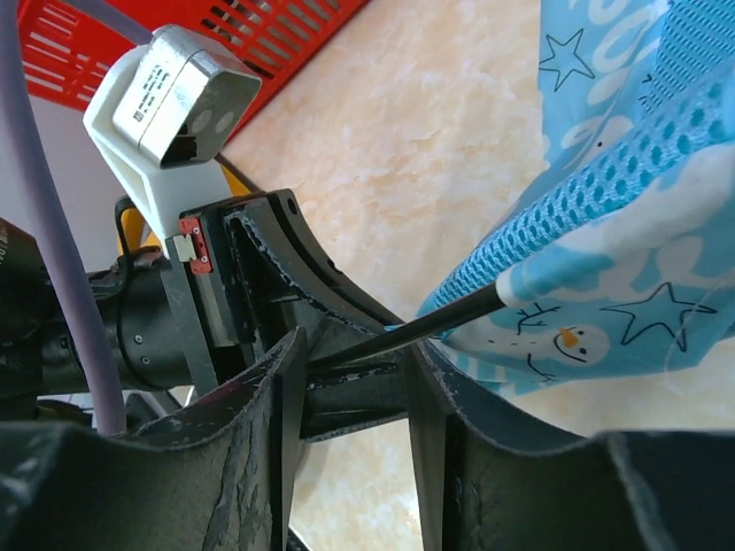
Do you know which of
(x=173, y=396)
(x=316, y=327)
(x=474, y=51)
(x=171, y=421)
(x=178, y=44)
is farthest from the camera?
(x=173, y=396)

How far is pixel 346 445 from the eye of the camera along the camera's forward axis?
31.3 cm

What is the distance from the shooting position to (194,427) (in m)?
0.073

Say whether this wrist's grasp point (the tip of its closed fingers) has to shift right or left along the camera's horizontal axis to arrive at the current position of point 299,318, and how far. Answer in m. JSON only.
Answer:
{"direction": "left", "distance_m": 0.023}

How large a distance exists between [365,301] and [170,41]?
0.116 m

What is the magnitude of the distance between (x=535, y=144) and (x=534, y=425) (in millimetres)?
238

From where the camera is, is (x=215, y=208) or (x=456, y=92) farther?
(x=456, y=92)

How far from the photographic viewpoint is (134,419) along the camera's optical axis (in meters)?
0.502

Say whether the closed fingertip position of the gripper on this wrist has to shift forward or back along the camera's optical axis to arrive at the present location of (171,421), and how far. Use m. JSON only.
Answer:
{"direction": "back", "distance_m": 0.073}

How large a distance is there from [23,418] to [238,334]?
13.7cm

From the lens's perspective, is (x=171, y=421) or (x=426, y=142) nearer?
(x=171, y=421)

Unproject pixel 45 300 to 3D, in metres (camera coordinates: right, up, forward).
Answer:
(-0.123, -0.008, 0.170)

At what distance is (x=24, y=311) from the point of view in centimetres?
16.3

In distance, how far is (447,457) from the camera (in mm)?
77

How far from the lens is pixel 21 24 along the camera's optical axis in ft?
1.174

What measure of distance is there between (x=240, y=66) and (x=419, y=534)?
0.851 feet

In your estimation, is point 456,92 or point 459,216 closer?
point 459,216

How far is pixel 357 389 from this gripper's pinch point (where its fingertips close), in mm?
42

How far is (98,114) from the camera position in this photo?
0.474 feet

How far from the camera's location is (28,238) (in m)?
0.169

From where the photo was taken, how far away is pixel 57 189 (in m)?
0.599

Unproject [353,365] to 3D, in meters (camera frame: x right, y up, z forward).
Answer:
(-0.006, -0.034, 0.179)

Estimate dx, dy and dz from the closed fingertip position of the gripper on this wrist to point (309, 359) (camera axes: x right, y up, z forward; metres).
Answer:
(-0.019, -0.012, 0.031)

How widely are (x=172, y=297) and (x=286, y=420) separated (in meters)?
0.079

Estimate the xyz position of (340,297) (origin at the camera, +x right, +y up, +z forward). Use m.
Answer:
(-0.011, -0.007, 0.179)

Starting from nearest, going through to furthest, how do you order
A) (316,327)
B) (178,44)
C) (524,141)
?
(178,44) < (316,327) < (524,141)

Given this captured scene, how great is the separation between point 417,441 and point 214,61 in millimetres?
133
